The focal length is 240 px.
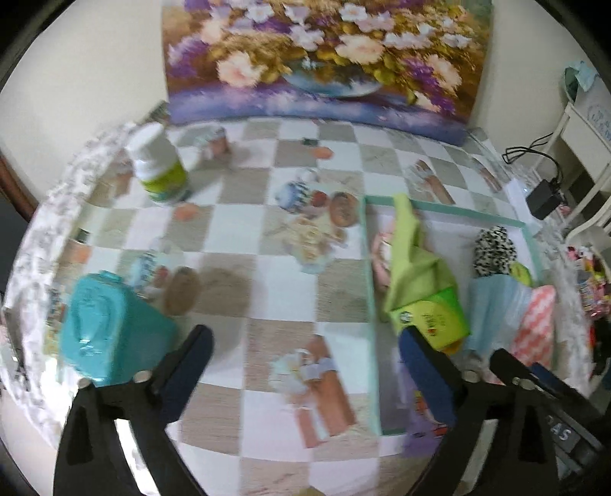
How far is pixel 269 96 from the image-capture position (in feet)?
1.08

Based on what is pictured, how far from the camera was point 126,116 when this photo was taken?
383 mm

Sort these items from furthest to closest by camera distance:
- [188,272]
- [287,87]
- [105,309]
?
[287,87] > [188,272] > [105,309]

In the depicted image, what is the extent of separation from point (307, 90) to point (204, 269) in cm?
33.2

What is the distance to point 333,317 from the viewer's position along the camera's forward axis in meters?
0.21

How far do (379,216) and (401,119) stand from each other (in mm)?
245

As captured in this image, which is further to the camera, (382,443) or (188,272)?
(188,272)

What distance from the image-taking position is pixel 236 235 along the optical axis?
0.814 ft

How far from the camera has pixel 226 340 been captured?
0.20 m

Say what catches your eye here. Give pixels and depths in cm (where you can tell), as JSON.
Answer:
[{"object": "flower painting", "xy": [325, 57]}, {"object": "checkered tablecloth", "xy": [267, 237], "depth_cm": 24.8}, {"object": "teal wipes pack", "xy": [103, 324]}]

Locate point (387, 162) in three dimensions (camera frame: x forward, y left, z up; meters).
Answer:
(0.308, -0.122, 0.147)

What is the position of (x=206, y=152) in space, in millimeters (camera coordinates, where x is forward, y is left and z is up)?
(314, 152, 171)

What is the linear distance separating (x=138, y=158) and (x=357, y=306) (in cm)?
27.8

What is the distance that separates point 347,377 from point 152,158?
295 millimetres

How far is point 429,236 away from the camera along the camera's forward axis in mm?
251

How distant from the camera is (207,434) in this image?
0.15 metres

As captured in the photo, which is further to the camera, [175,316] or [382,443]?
[175,316]

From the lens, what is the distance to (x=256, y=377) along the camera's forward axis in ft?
0.61
